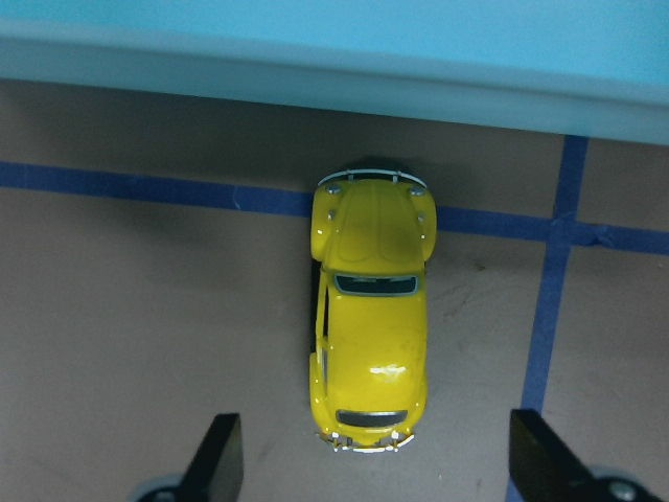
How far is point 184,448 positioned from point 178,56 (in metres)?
0.170

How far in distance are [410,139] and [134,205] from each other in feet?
0.382

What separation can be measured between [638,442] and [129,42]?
0.253 meters

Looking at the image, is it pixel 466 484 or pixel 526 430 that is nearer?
pixel 526 430

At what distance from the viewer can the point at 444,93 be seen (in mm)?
119

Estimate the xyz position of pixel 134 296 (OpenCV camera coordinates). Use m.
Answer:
(-0.086, 0.020, 0.202)

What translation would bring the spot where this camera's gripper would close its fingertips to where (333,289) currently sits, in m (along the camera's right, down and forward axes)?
(-0.013, -0.045, 0.012)

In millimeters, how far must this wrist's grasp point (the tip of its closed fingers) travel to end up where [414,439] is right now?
65

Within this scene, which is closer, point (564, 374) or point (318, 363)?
point (318, 363)

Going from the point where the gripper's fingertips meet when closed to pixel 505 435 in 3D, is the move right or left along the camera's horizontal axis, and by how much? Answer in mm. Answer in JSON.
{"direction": "right", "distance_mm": 34}

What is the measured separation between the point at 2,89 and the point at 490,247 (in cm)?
20.8

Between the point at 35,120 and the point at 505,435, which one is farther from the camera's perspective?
the point at 35,120

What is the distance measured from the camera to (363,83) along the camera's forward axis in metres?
0.116

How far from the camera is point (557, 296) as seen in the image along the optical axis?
210 millimetres

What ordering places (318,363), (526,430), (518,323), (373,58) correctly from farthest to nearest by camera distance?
(518,323), (318,363), (526,430), (373,58)

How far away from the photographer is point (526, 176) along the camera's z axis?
0.203 meters

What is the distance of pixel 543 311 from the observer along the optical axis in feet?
0.690

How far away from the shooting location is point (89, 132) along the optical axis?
0.634 ft

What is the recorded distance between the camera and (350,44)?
0.189 metres

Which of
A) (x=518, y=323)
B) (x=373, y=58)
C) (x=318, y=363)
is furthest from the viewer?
(x=518, y=323)

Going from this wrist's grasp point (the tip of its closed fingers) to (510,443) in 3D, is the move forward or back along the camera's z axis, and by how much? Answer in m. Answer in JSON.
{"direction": "back", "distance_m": 0.031}

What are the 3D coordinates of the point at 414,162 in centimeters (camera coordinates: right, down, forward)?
(3.1, -3.5, 20.1)

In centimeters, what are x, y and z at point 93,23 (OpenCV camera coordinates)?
(-9.5, -8.7, 18.6)

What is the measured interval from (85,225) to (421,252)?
0.448 ft

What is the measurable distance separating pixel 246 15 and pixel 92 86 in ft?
0.220

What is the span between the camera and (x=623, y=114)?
0.405 ft

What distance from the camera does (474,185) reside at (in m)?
0.203
